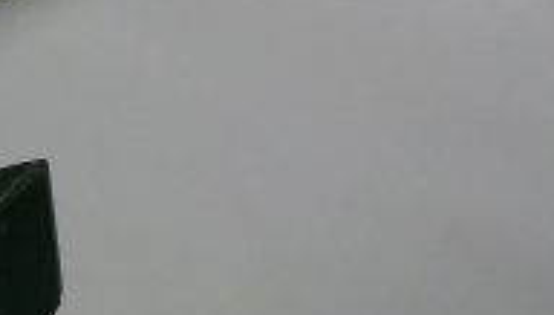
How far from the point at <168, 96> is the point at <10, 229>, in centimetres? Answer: Just about 26.7 cm.
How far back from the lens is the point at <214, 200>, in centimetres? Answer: About 28.0 cm.
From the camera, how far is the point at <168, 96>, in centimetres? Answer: 34.3 cm or so.
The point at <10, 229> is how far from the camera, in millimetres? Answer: Roughly 81 mm from the viewpoint.
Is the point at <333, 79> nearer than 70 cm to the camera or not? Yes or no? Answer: yes
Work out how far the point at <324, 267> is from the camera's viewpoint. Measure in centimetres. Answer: 24.5 cm, roughly.
